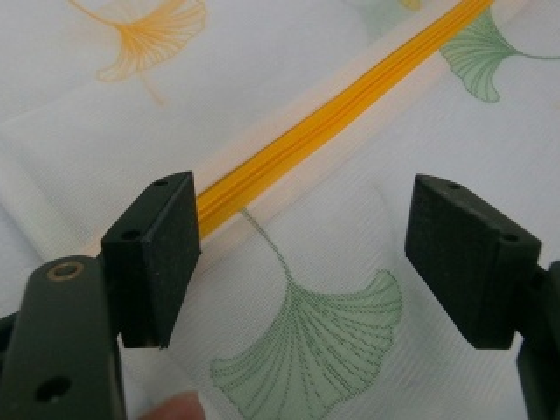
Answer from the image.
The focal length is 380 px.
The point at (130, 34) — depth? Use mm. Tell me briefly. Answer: Seen from the camera, the point at (130, 34) lies at a depth of 142 mm.
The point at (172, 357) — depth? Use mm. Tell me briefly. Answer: Seen from the camera, the point at (172, 357) lies at a depth of 106 mm.
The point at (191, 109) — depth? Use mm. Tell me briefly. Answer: Seen from the camera, the point at (191, 109) lies at a depth of 135 mm.
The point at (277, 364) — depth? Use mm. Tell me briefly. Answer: Seen from the camera, the point at (277, 364) lies at a depth of 107 mm.
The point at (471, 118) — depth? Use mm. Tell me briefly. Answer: Seen from the camera, the point at (471, 118) lies at a depth of 142 mm.
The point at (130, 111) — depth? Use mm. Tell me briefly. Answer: Seen from the camera, the point at (130, 111) lies at a depth of 133 mm.
